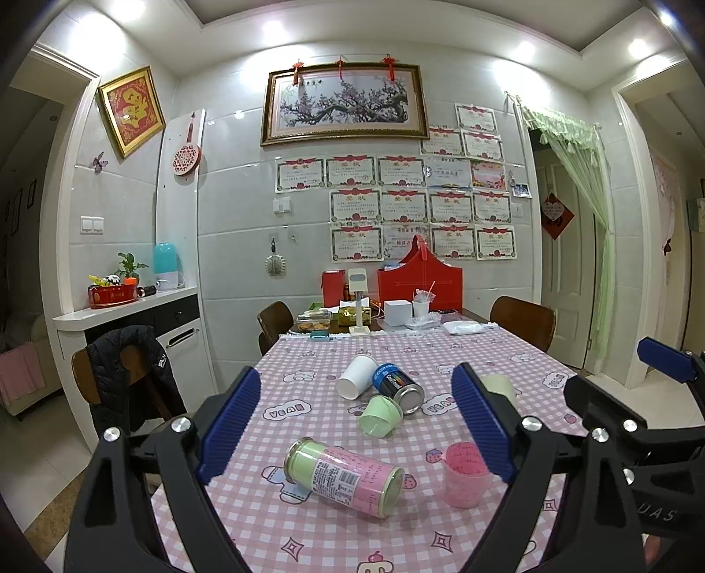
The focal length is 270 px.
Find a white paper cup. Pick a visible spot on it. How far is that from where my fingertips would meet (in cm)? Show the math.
Where the fingertips would meet: at (354, 365), depth ≈ 13.1 cm
White paper cup: at (356, 378), depth ≈ 51.8 cm
Forward = object depth - fingertip depth = 51.8 - 13.1 = 38.7 cm
Right of the fingertips ≈ 0.3 cm
Down from the fingertips ≈ 13.0 cm
Distance = √(forward² + right² + down²) = √(38.7² + 0.3² + 13.0²) = 40.8 cm
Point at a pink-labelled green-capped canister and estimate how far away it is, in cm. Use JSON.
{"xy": [353, 480], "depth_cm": 23.6}
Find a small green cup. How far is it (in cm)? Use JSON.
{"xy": [383, 412], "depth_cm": 38.9}
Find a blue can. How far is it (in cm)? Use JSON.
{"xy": [392, 382], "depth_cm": 46.7}
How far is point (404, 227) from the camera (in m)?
1.412
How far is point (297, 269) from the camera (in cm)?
144.9
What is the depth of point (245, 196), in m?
1.390
